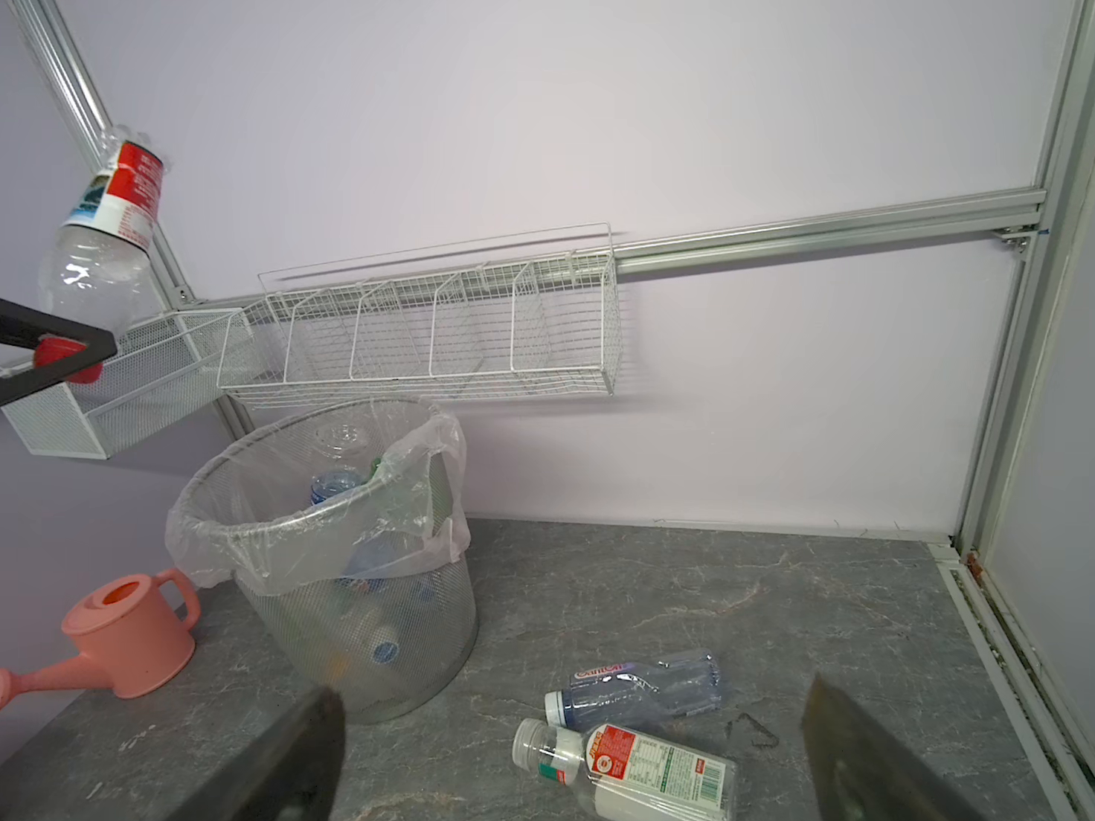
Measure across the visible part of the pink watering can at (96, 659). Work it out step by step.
Real size: about 12.0 cm
Edges: (70, 611), (116, 696)
Size in pixels = sqrt((116 - 70)^2 + (696 - 611)^2) = 97 px
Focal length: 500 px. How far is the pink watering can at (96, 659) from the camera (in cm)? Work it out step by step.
Distance = focal length * real size / size in pixels = 500 * 12.0 / 97 = 61.9 cm
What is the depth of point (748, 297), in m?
0.63
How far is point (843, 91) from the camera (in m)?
0.51
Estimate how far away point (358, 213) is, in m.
0.70
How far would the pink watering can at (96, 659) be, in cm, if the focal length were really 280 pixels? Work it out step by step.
Distance = focal length * real size / size in pixels = 280 * 12.0 / 97 = 34.6 cm
